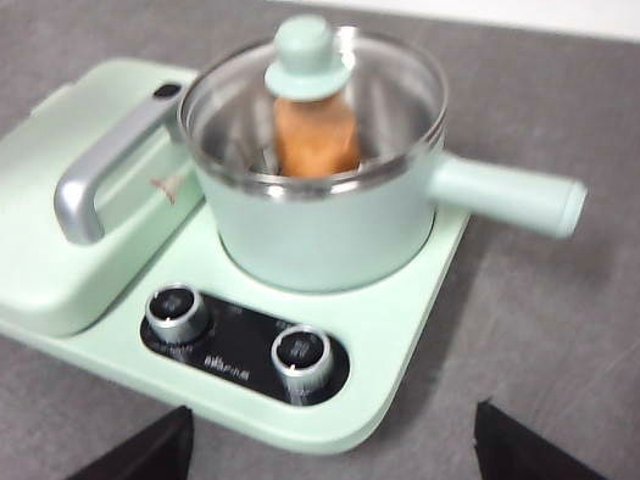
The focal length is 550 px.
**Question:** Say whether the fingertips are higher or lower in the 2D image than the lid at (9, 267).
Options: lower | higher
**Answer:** lower

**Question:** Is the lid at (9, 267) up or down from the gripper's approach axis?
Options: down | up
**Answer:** down

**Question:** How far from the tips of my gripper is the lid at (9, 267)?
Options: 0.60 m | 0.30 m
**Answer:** 0.30 m

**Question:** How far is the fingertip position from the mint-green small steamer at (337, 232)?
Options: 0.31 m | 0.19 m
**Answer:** 0.19 m

